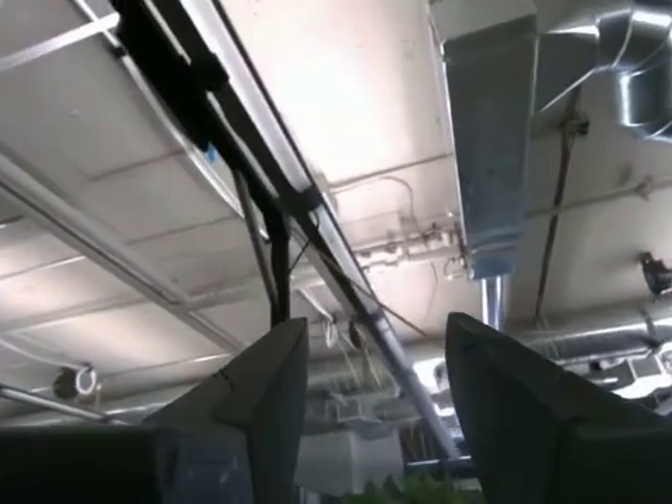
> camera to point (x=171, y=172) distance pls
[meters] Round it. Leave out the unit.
2.5
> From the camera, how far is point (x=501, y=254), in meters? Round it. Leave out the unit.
2.9
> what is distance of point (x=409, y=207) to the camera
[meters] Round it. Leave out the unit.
2.9
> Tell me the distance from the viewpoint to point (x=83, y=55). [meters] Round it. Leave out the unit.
1.9
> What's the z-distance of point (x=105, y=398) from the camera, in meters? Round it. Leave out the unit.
5.1
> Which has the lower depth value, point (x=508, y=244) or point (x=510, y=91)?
point (x=510, y=91)
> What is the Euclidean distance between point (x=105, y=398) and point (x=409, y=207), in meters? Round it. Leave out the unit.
4.3
